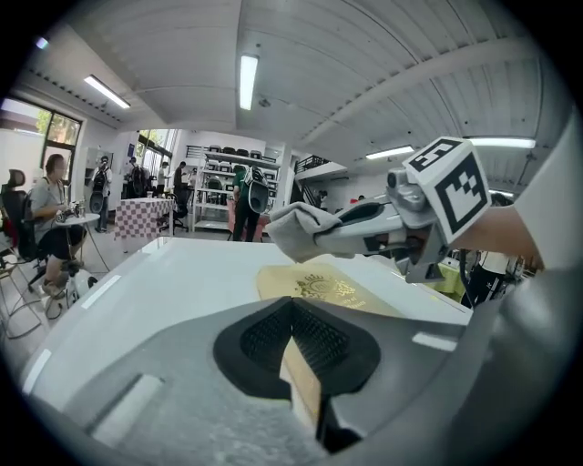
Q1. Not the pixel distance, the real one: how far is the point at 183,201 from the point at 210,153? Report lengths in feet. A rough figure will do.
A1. 4

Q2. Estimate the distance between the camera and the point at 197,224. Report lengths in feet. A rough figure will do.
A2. 10

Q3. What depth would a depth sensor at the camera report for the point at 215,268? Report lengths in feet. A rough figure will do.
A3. 1

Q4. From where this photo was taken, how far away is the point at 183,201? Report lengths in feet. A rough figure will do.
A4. 9

